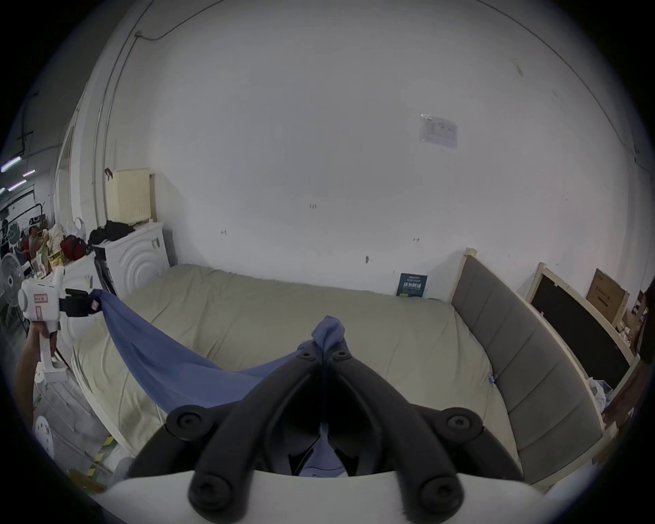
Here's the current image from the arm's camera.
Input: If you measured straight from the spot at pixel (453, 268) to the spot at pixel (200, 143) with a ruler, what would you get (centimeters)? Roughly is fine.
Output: They're about 192 cm apart.
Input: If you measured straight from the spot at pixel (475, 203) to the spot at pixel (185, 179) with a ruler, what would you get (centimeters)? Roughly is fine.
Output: They're about 199 cm apart.
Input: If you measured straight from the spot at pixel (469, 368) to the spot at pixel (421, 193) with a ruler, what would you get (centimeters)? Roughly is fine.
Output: They're about 89 cm apart.
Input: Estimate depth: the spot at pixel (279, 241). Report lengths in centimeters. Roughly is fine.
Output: 118 cm.
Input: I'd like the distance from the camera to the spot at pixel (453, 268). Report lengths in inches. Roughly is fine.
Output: 42 in from the camera.
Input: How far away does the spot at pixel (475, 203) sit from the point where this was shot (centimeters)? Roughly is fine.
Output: Somewhere near 89 cm.
